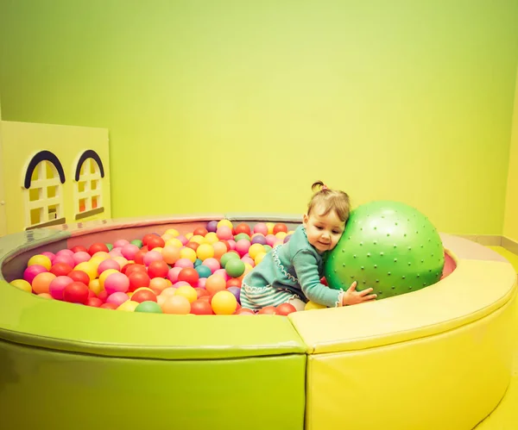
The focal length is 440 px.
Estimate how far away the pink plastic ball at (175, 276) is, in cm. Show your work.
Opposite edges: (178, 267), (172, 284)
Physical size ≈ 7.8 cm
Apparent size = √((178 - 172)² + (284 - 267)²) = 18 px
Distance = focal length × physical size / apparent size = 440 × 7.8 / 18 = 190.7 cm
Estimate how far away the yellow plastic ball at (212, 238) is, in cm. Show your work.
Opposite edges: (204, 239), (218, 239)
Physical size ≈ 7.8 cm
Apparent size = 218 - 204 = 14 px
Distance = focal length × physical size / apparent size = 440 × 7.8 / 14 = 245.1 cm
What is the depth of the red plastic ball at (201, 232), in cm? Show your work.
Opposite edges: (193, 230), (207, 232)
Physical size ≈ 7.9 cm
Apparent size = √((207 - 193)² + (232 - 230)²) = 14 px
Distance = focal length × physical size / apparent size = 440 × 7.9 / 14 = 248.3 cm
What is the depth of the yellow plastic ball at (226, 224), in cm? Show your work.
Opposite edges: (217, 225), (233, 225)
Physical size ≈ 9.2 cm
Apparent size = 233 - 217 = 16 px
Distance = focal length × physical size / apparent size = 440 × 9.2 / 16 = 253.0 cm
